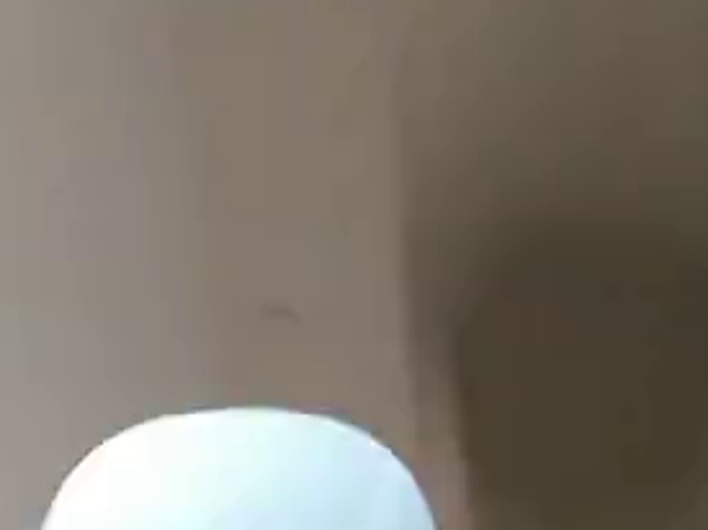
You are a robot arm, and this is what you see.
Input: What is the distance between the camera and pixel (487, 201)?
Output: 22.6 cm, roughly.
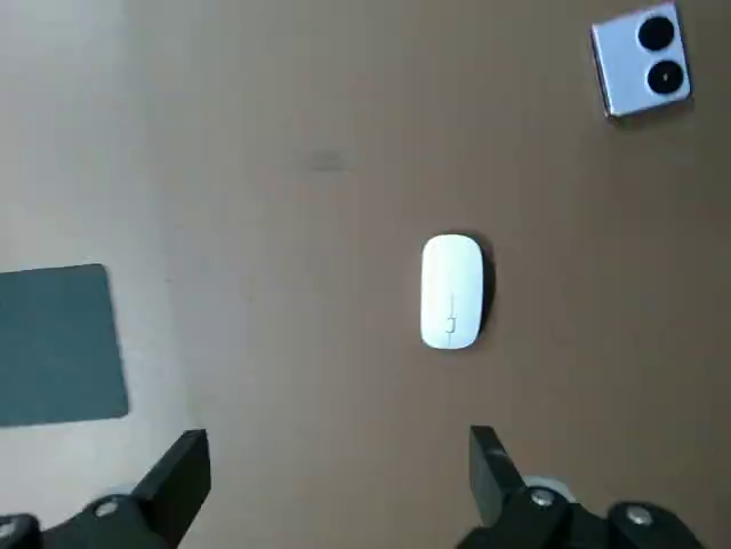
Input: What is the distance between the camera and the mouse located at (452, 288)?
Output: 41.8 cm, roughly.
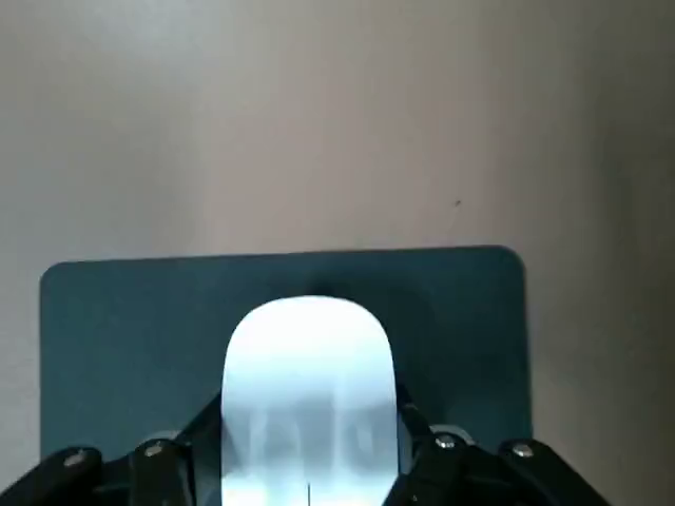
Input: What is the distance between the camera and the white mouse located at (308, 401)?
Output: 12.8 cm, roughly.
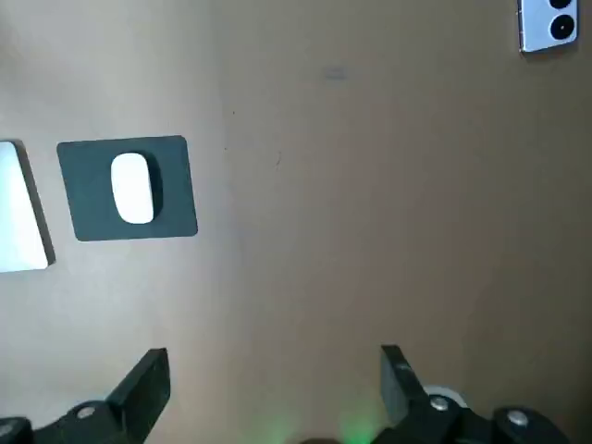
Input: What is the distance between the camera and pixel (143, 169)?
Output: 55.7 cm, roughly.
